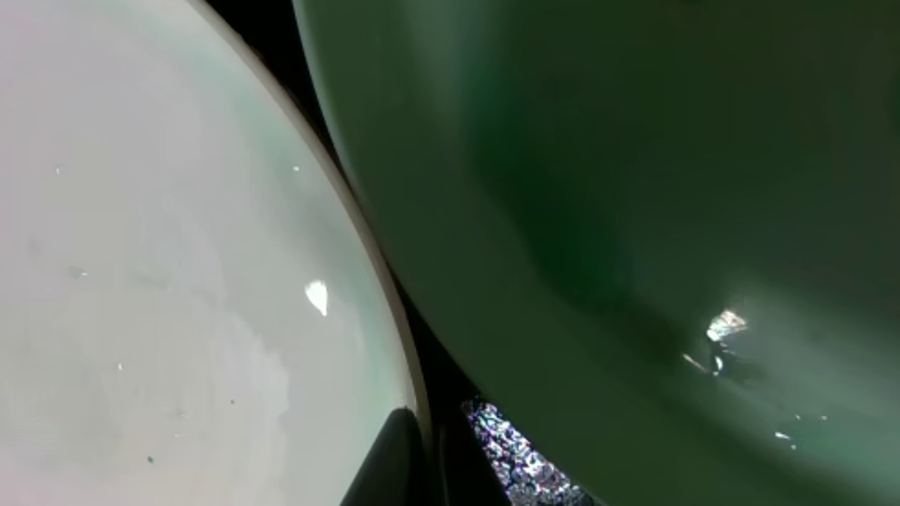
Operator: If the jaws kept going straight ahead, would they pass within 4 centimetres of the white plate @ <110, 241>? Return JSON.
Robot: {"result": false}
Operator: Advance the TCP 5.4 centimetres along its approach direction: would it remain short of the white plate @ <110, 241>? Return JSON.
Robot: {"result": false}
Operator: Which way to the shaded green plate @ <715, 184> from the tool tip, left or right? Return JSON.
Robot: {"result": "right"}
